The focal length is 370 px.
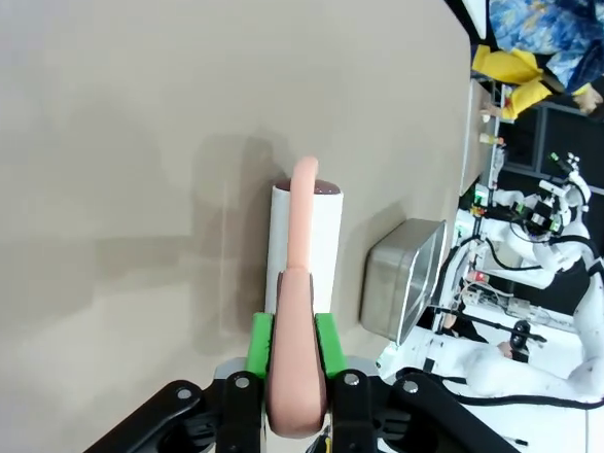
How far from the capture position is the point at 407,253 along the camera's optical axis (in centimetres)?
38.7

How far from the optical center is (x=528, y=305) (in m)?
4.04

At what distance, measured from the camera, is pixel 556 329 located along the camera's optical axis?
12.188 feet

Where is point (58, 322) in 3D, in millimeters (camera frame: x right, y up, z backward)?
(-99, -39, -127)

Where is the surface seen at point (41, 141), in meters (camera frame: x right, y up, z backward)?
(-0.093, 0.031, -0.109)

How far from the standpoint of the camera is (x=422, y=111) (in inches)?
19.62

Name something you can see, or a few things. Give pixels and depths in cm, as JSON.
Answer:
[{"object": "roller", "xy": [304, 236], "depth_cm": 17.8}, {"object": "table", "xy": [97, 137], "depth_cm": 12.9}]

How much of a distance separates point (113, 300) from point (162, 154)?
0.07 metres

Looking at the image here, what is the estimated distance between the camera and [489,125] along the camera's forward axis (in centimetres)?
223.6

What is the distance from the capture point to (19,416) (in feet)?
0.36

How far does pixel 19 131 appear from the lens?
0.330ft

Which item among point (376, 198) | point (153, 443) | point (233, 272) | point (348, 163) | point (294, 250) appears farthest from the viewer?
point (376, 198)

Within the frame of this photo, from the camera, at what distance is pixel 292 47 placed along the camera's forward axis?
22.3cm

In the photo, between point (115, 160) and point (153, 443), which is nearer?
point (153, 443)

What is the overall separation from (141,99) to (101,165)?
0.03m

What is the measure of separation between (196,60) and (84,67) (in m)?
0.06

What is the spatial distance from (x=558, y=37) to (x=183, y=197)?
1.72 m

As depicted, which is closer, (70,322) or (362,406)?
(362,406)
